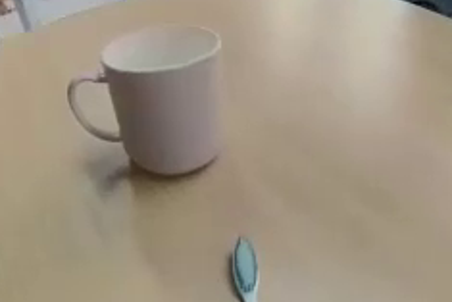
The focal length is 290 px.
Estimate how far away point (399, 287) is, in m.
0.15
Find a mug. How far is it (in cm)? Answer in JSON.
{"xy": [162, 75], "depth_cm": 16.0}
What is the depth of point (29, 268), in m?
0.16
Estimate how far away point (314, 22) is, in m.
0.45
